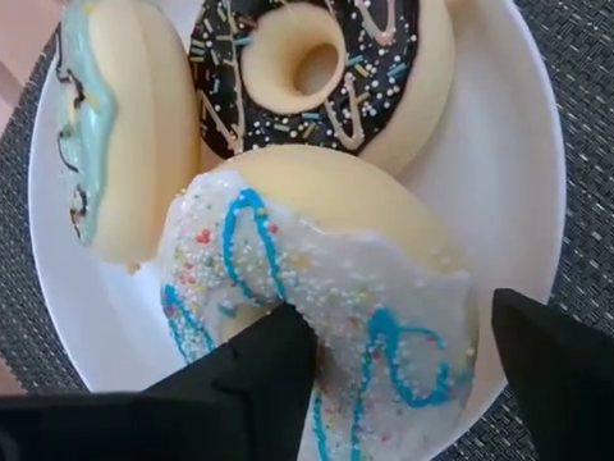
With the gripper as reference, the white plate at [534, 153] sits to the right.
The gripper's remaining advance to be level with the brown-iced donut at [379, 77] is two centimetres.
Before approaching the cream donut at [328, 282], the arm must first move two centimetres left and two centimetres up.
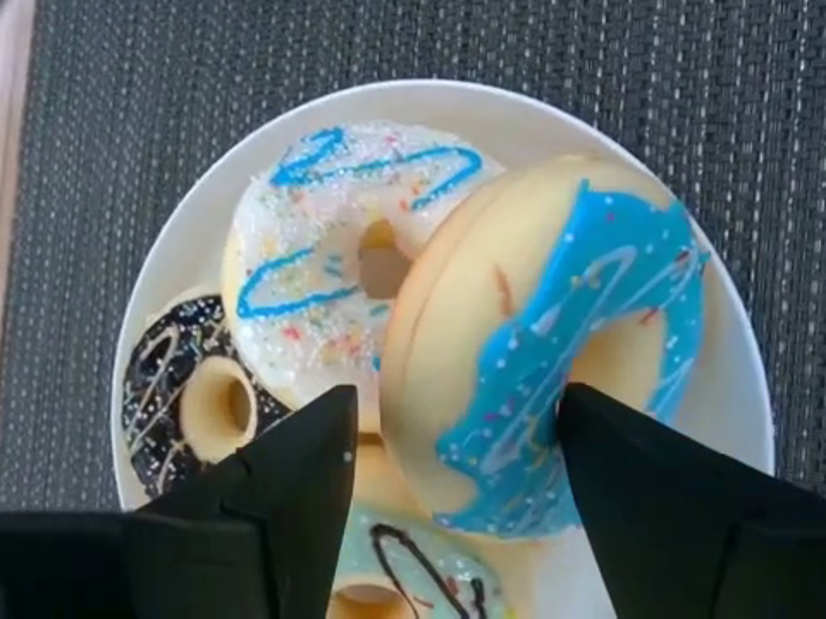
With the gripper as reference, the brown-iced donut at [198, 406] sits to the left.
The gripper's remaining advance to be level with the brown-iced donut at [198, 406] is five centimetres.
